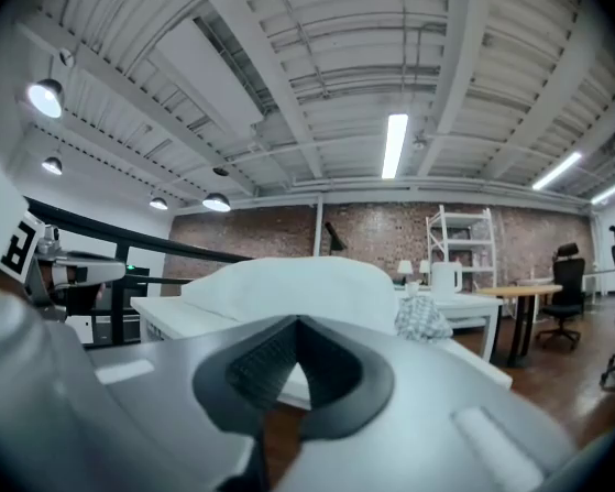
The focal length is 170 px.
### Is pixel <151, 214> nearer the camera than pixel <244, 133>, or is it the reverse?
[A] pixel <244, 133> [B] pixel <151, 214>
A

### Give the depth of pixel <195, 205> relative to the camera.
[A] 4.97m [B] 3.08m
A

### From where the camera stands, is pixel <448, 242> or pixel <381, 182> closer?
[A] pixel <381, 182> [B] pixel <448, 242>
B

